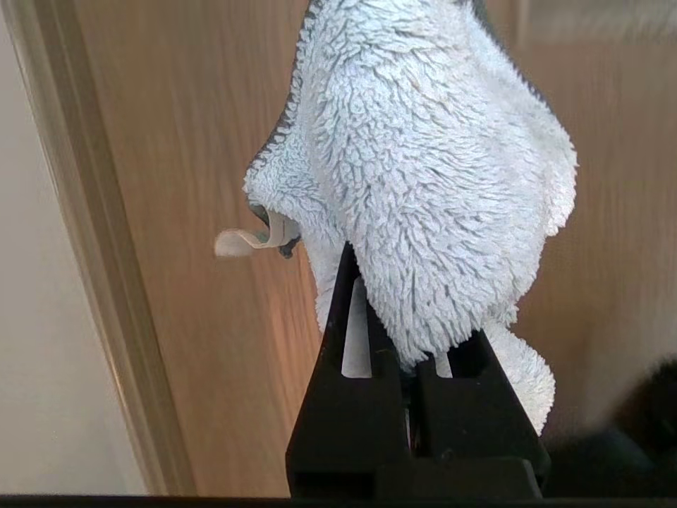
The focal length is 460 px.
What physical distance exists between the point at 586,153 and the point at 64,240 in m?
0.494

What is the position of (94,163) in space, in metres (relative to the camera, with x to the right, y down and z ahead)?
(-0.229, -0.085, 0.438)

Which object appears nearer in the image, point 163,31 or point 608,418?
point 163,31

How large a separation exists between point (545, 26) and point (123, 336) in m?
0.498

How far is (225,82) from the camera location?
440 mm

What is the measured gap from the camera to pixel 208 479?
602 millimetres

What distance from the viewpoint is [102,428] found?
1.486 ft

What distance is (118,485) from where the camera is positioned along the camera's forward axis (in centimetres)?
47.8

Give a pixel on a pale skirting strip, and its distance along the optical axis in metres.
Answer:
[90, 247], 0.433 metres

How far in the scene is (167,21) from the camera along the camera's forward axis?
0.424 metres

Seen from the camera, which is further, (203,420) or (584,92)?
(203,420)

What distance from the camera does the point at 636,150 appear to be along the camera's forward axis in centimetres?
44.2

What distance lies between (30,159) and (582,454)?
1.900 feet

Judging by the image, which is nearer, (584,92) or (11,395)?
(11,395)

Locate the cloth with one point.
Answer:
(422, 183)

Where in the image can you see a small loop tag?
(249, 240)

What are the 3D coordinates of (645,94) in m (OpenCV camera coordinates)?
(0.289, -0.150, 0.424)

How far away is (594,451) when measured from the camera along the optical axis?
45.5 cm

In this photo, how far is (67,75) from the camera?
410 millimetres

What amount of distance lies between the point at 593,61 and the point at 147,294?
1.668 feet
